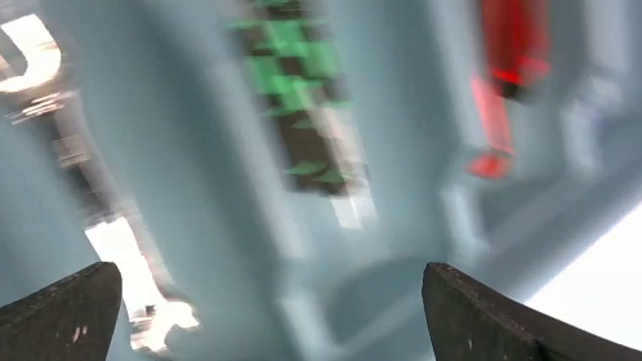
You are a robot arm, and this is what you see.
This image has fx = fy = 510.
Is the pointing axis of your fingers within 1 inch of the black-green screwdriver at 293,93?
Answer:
No
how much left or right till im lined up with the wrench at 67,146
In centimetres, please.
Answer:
left by 9.9
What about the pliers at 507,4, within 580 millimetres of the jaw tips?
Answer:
Yes
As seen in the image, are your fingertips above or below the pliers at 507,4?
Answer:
Below
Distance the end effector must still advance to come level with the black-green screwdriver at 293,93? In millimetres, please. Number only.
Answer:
151
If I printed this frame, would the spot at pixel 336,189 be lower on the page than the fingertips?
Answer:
No
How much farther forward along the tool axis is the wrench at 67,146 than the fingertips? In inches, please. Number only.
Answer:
3.7
